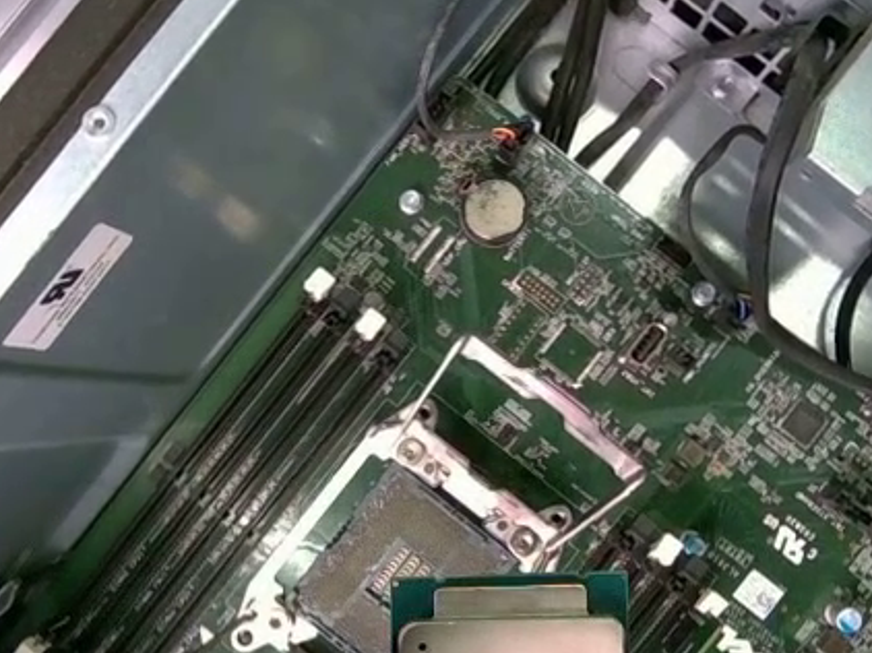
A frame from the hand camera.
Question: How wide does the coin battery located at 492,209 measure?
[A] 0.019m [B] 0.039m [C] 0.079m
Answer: [A] 0.019m

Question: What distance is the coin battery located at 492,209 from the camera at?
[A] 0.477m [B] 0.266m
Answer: [B] 0.266m

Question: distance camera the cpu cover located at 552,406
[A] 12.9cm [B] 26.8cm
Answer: [B] 26.8cm

